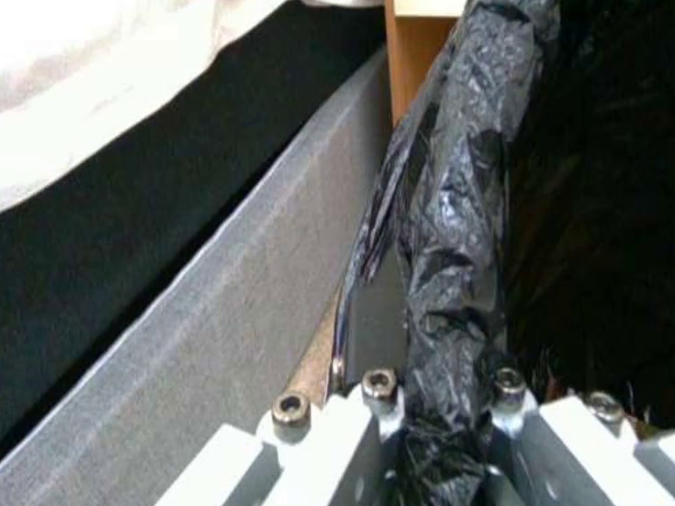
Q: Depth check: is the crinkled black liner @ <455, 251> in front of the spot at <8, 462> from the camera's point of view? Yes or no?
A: yes
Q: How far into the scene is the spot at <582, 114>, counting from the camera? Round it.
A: roughly 17 cm
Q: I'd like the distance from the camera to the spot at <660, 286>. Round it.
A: roughly 21 cm
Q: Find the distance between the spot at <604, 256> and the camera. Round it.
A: roughly 21 cm
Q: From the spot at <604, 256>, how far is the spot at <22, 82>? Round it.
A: roughly 32 cm
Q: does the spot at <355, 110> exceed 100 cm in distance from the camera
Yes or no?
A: no
